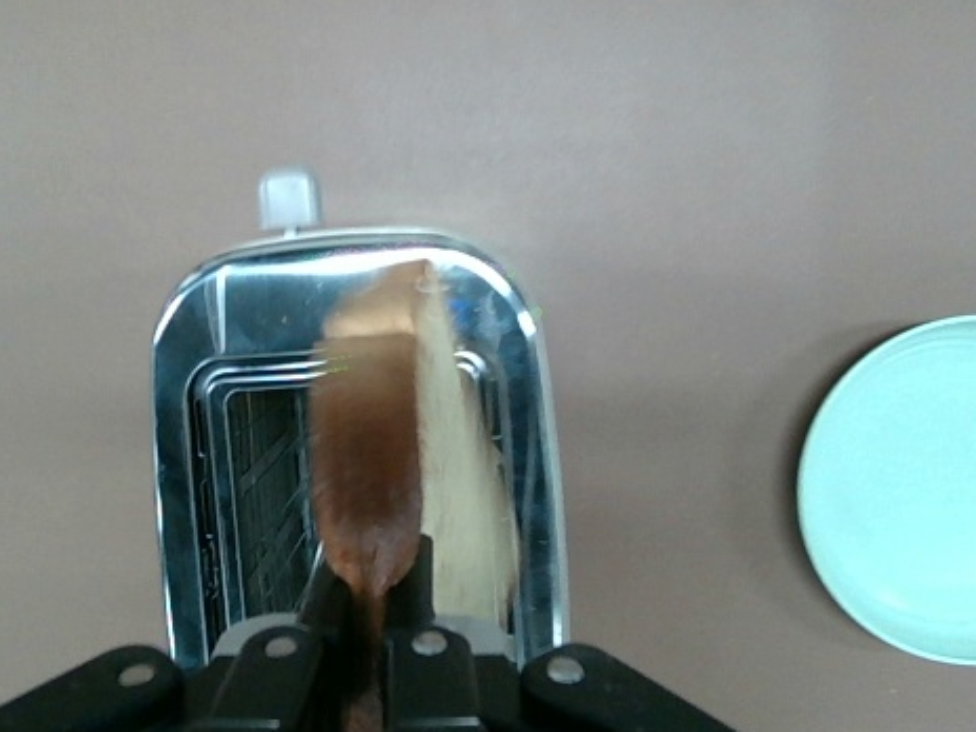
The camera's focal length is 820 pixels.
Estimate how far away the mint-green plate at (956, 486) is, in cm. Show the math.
Real size ~ 19.5 cm
Opposite edges: (943, 320), (943, 661)
Apparent size = 661 - 320 = 341 px
Distance from the camera = focal length * real size / apparent size = 820 * 19.5 / 341 = 46.9 cm
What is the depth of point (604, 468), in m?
0.48
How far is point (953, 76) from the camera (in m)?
0.47
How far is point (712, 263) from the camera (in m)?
0.47
